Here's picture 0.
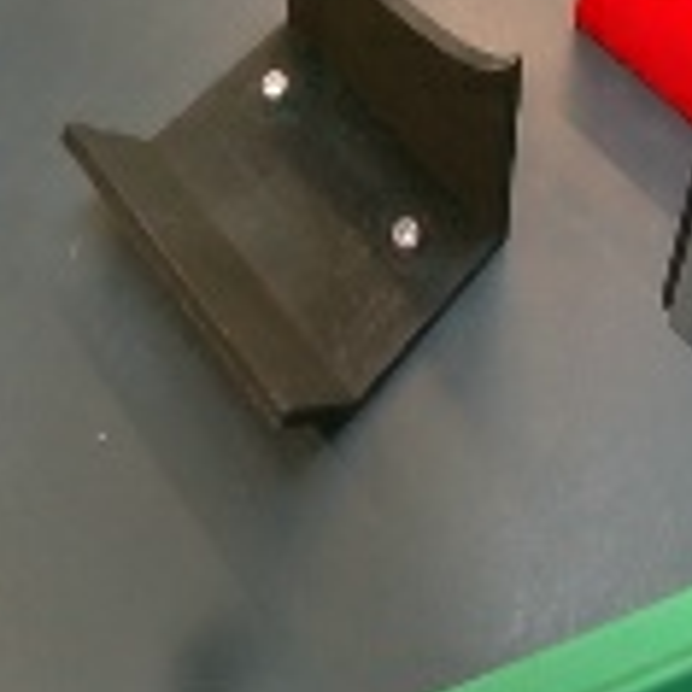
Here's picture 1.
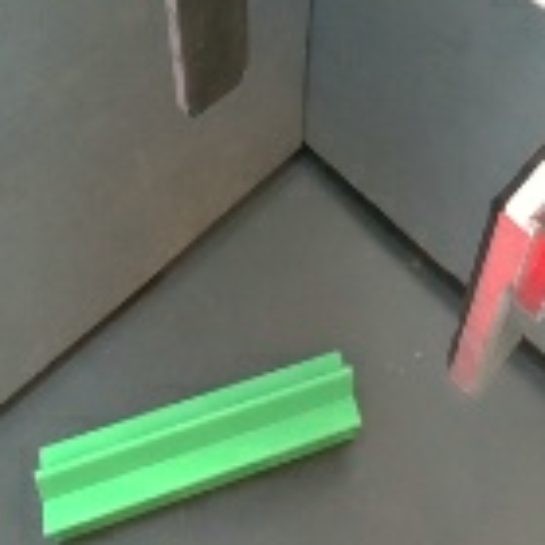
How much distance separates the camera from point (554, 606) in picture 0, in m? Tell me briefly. Looks like 0.285 meters.
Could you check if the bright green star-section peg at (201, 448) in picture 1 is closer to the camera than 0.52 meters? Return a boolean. true
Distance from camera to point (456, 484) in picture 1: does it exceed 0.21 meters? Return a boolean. true
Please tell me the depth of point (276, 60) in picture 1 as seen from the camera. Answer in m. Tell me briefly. Maybe 0.400 meters.
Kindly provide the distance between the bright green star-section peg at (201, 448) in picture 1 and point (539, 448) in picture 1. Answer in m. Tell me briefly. Roughly 0.171 meters.
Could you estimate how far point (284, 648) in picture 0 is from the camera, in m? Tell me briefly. About 0.289 meters.
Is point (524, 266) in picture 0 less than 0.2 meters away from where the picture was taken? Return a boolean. false
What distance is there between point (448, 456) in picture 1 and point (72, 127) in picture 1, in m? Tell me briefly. Somewhere around 0.236 meters.
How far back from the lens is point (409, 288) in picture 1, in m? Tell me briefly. The depth is 0.361 meters.
